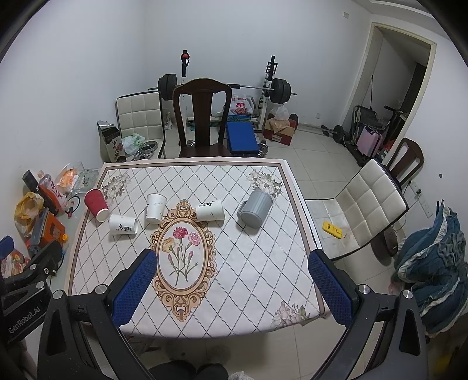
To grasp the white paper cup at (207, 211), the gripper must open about 0.06 m.
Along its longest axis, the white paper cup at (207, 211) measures 0.09 m.
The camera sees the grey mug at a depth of 0.56 m.
